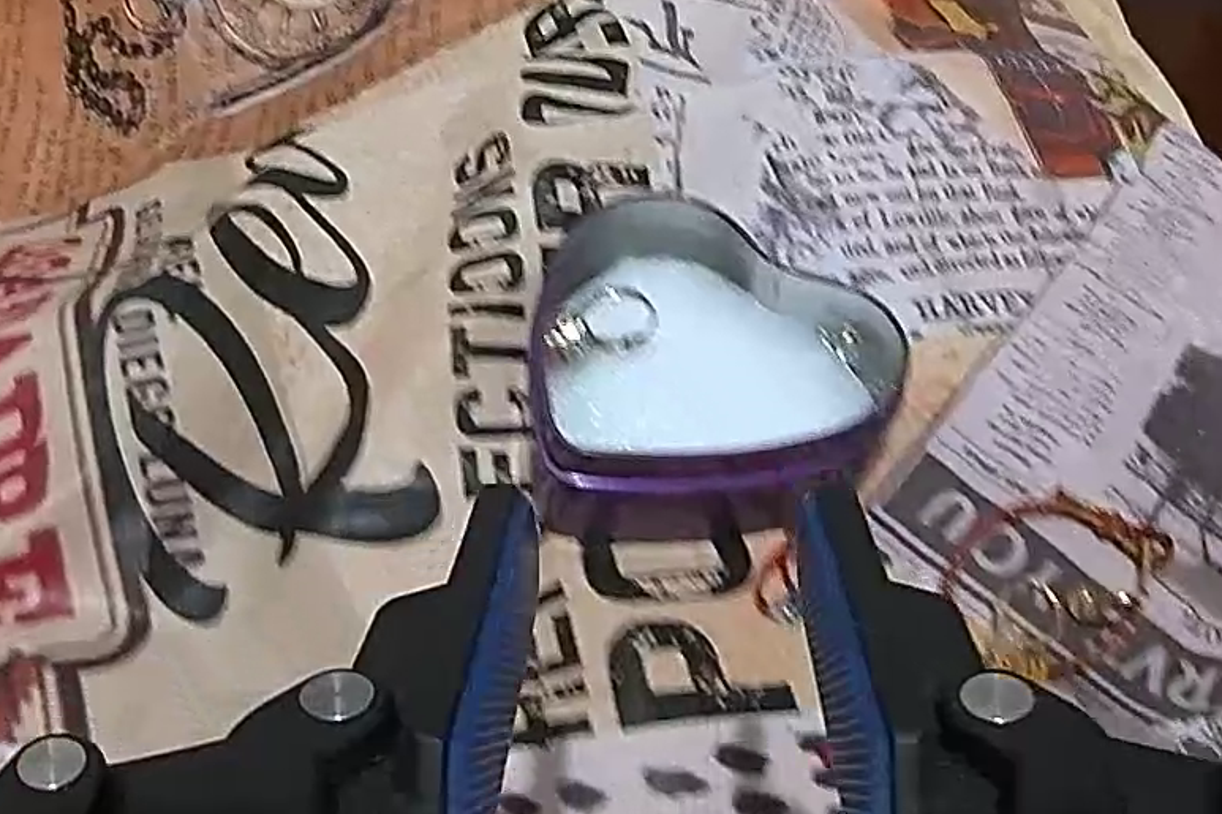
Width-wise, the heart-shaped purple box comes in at 9.6 cm.
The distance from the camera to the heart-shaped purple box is 21.7 cm.
